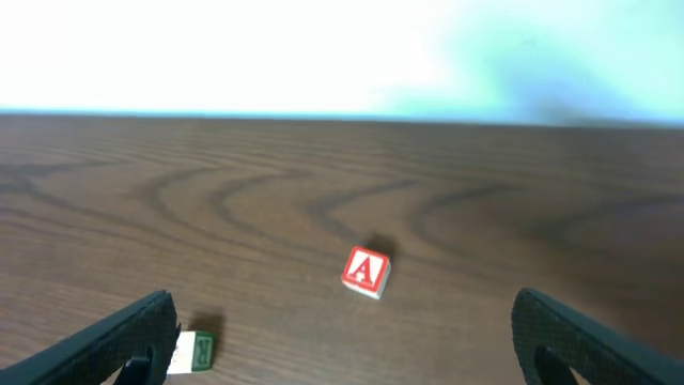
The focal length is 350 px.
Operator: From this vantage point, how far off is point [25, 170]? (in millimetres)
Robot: It's 441 millimetres away.
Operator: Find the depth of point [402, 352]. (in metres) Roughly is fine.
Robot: About 0.27 metres from the camera.
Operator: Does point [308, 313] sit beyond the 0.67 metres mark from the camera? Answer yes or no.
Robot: no
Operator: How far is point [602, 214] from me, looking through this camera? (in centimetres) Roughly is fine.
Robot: The camera is 28 centimetres from point [602, 214].
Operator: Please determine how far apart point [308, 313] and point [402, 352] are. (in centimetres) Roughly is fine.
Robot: It's about 8 centimetres.
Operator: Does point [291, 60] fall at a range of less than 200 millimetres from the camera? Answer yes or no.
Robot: no
